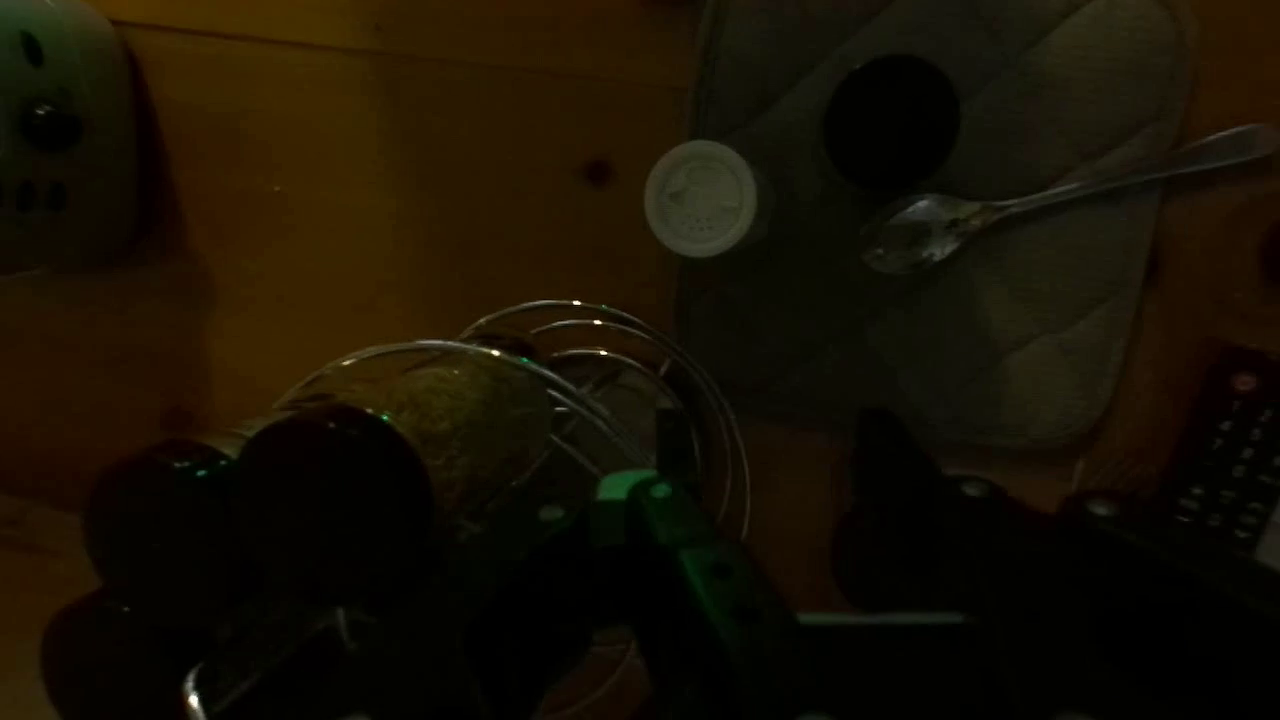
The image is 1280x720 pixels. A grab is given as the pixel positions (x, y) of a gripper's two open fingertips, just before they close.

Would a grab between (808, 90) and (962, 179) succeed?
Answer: Yes

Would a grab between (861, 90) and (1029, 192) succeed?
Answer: No

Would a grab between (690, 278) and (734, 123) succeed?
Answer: Yes

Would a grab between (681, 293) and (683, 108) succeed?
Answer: Yes

